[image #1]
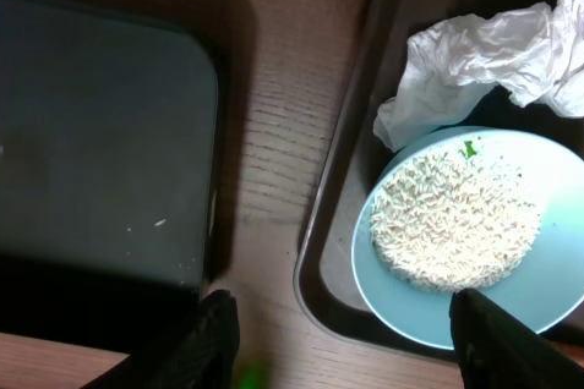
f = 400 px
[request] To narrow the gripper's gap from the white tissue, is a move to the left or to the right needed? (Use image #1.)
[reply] Right
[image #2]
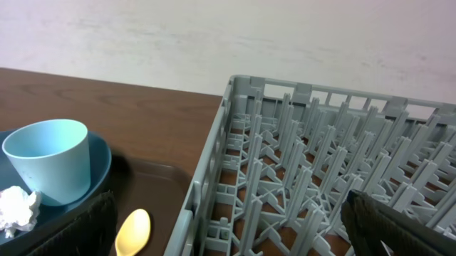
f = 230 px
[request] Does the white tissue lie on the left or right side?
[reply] Left
